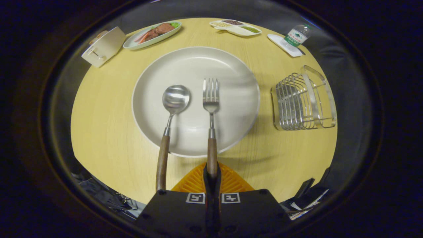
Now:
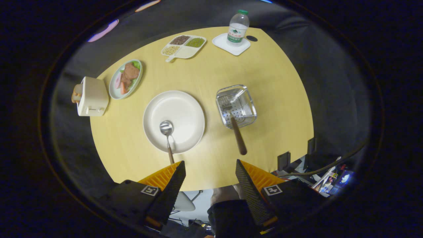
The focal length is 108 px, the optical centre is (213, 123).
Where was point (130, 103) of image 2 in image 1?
[139, 57]
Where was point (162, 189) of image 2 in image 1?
on the gripper
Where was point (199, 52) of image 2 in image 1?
[254, 37]
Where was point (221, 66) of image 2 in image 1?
[275, 57]
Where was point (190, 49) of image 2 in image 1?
[244, 30]
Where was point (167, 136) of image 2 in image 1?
[171, 113]
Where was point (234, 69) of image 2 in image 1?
[288, 66]
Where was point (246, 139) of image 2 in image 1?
[292, 154]
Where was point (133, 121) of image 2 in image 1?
[128, 79]
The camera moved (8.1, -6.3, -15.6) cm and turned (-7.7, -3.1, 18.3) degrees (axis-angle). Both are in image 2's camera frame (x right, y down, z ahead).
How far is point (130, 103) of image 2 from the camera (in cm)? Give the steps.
Same point in image 1: (139, 57)
Lens distortion: too large to triangulate
Depth ≈ 32.1 cm
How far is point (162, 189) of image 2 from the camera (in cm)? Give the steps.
Same point in image 1: it moves with the camera, so can't triangulate
Depth ≈ 7.2 cm
